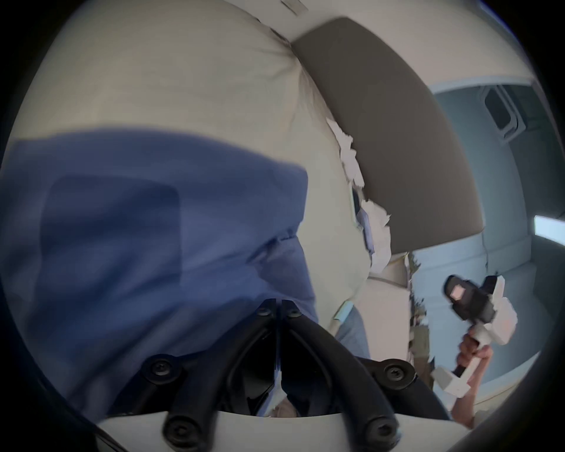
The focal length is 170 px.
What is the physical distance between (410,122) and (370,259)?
55.8 cm

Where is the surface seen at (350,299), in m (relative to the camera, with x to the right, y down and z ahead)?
(0.133, 0.144, 0.295)

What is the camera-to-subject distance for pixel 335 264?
0.277 metres

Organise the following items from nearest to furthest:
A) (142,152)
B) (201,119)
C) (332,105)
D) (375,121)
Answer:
1. (142,152)
2. (201,119)
3. (375,121)
4. (332,105)

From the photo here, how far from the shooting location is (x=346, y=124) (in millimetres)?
612

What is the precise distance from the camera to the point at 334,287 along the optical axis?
25.6 centimetres

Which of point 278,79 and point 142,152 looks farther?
point 278,79

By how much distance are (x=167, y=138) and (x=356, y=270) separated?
407 mm

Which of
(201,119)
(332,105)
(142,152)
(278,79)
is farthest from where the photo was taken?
(332,105)

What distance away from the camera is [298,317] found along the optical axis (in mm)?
82

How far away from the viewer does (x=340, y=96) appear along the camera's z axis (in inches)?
23.57

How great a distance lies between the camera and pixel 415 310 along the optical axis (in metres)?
2.351

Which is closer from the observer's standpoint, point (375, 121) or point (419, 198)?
point (419, 198)

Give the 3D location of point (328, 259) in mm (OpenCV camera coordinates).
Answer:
(75, 53, 262)

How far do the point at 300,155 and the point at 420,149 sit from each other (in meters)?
0.544

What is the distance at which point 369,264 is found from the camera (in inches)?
18.25

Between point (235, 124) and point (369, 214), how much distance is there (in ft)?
1.843

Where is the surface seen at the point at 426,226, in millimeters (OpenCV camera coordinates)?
(535, -3, 472)

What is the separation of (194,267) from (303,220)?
0.162 metres

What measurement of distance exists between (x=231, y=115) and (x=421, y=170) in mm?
648

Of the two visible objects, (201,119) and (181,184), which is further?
(201,119)

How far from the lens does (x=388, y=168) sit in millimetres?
541

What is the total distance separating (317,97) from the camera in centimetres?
56.4
